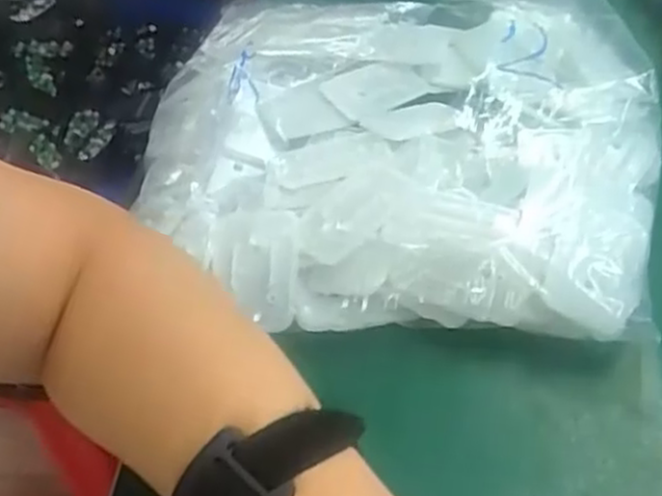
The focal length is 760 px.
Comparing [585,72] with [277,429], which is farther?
[585,72]

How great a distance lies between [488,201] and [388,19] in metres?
0.183

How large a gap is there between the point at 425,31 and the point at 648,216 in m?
0.218

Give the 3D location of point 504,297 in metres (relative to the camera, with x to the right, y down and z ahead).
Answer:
(0.084, 0.024, 0.361)

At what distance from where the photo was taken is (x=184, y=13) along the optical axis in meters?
0.896

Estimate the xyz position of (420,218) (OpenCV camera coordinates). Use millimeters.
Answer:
(46, -15, 381)

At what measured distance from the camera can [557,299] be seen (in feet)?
1.145

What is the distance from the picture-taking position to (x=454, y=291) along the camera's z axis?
0.365 meters

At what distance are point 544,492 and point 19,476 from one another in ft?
3.271

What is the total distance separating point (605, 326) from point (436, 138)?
16.4 centimetres

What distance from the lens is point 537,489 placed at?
1.037 feet

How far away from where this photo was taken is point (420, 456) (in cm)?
33.7

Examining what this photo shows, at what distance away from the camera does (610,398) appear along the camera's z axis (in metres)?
0.345

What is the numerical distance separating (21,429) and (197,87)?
81.3 centimetres

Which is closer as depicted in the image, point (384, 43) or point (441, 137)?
point (441, 137)

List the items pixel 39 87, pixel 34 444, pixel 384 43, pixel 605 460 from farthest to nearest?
pixel 34 444, pixel 39 87, pixel 384 43, pixel 605 460

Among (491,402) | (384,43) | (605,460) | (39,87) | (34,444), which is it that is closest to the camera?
(605,460)

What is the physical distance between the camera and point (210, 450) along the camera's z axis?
260mm

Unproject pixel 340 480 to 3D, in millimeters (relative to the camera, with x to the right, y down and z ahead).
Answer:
(4, 78, 257)

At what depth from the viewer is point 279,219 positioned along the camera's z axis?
39.9cm

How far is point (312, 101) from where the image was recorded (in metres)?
0.487

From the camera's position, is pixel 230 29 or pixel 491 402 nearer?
pixel 491 402

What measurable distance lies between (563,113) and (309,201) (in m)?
0.160
